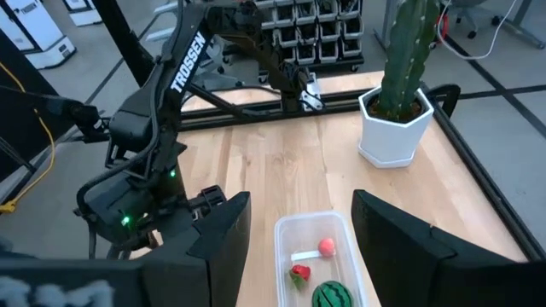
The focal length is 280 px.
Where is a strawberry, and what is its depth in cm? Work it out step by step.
Pixel: (300, 272)
Endpoints: (295, 285), (302, 265)
Size in the image = √((302 - 295)² + (285 - 265)²) = 21 px
Actual size ≈ 3.5 cm
Depth = focal length × actual size / size in the image = 280 × 3.5 / 21 = 46.7 cm
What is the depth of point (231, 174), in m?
0.672
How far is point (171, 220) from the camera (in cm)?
40.0
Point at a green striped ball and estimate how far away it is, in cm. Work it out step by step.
Pixel: (330, 293)
Endpoints: (313, 293), (350, 293)
Size in the image = 350 - 313 = 37 px
Actual size ≈ 5.4 cm
Depth = focal length × actual size / size in the image = 280 × 5.4 / 37 = 40.9 cm
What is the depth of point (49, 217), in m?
1.740
